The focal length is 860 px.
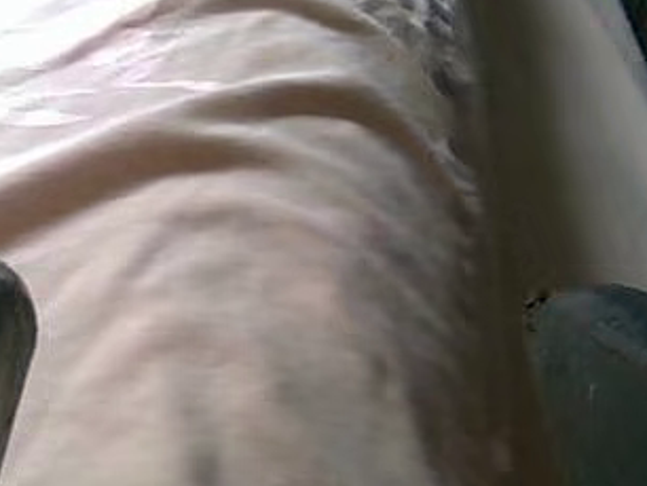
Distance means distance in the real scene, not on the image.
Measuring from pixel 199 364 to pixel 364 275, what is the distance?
0.048 m

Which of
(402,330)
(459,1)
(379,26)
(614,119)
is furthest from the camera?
(614,119)

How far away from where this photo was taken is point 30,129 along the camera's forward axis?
233 millimetres

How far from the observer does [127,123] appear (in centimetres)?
22.8

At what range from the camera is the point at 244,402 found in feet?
0.525

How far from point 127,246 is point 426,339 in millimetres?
72

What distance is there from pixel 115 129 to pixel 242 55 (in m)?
0.048

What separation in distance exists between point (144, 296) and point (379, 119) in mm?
94

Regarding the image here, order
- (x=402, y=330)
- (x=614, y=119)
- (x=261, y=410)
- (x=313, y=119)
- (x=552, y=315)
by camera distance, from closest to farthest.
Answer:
1. (x=552, y=315)
2. (x=261, y=410)
3. (x=402, y=330)
4. (x=313, y=119)
5. (x=614, y=119)

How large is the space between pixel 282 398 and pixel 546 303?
72 millimetres

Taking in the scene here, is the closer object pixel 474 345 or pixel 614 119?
pixel 474 345

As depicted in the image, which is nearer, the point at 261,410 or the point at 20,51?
the point at 261,410

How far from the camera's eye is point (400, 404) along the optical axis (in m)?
0.175

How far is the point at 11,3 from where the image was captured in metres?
0.289

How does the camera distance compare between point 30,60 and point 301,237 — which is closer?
point 301,237

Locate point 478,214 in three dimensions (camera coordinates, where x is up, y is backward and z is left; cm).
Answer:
(0.8, -25.8, -4.6)

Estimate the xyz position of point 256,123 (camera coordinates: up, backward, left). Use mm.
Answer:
(32, -228, 18)

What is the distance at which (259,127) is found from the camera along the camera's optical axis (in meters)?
0.227

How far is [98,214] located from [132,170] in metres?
0.018

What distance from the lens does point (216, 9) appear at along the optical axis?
0.272m

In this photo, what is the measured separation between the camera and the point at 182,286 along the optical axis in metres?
0.183

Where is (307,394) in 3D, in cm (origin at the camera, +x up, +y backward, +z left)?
(-3.0, -16.5, 0.3)

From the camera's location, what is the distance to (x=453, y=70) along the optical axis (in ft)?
0.987
